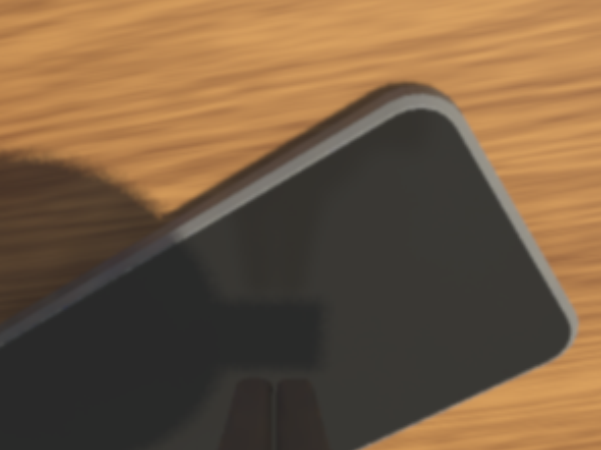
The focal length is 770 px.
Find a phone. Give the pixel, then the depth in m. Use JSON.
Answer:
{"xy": [227, 294], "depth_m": 0.157}

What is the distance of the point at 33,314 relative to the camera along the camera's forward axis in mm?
160

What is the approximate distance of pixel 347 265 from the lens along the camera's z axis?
0.506 feet

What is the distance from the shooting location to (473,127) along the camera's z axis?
0.149m

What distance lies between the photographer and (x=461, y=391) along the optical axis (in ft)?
0.561

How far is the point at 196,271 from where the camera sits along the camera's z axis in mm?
154

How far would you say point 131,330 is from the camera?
161 millimetres
